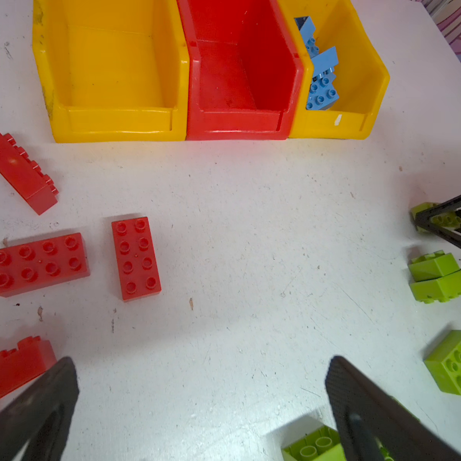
Input: To get the yellow bin at (111, 53) out of the picture by the shortest sideways route, do I slide it right or left?
Output: left
Input: If the image were mistakenly rotated a full 360 degrees, which side of centre would the red lego at (16, 167) land on, right or left?
Output: left
Input: Suppose the frame gets spun around a half turn. Would the studs-up red brick at (131, 231) then be to the right or left of the red lego at (16, 167)?
Output: left
Input: Trimming one side off the image so that the yellow bin at (111, 53) is cut out, which side goes, the left or right?
Output: left
